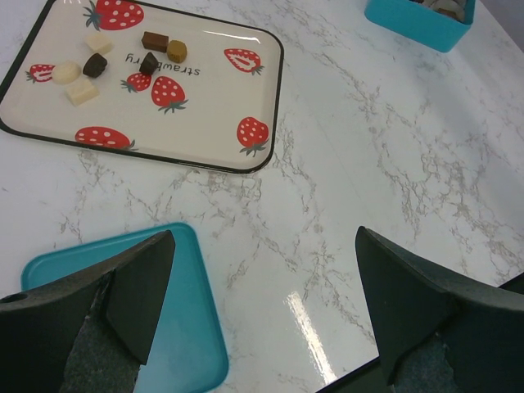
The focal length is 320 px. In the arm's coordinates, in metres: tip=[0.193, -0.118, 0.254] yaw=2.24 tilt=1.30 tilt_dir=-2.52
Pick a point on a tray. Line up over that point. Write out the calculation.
Tray: pixel (221, 124)
Going straight down, the gripper lands at: (228, 299)
Error right in the picture ≈ -0.022 m
Error up in the picture ≈ 0.234 m
Picture right, in the arm's axes = (cos(yaw), sin(yaw)) = (cos(2.24), sin(2.24)) = (-0.620, 0.784)
Picture up, in the arm's axes = (-sin(yaw), cos(yaw)) = (-0.784, -0.620)
Move = error right · picture right + error up · picture up = -0.022 · (-0.620, 0.784) + 0.234 · (-0.784, -0.620) = (-0.170, -0.162) m
Goal = tip + move = (0.193, -0.118) + (-0.170, -0.162) = (0.023, -0.280) m
Length of the move = √((-0.170)² + (-0.162)²) = 0.235 m
Already lined up (within 0.02 m)? 0.235 ≥ 0.02, so no
